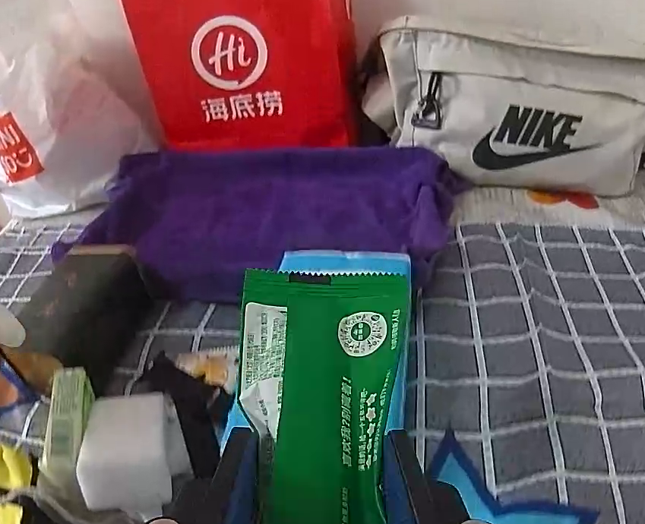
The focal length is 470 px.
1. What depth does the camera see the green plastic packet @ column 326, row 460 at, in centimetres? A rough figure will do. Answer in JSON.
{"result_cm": 11}
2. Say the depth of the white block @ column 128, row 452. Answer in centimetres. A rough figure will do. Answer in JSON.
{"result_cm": 21}
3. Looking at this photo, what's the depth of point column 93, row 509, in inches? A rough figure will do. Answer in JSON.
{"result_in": 9}
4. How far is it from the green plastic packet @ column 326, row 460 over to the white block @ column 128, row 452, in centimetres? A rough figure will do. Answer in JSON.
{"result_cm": 15}
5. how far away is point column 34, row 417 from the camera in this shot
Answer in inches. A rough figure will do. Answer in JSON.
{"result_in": 12}
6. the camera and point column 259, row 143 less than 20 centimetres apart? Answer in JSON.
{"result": false}
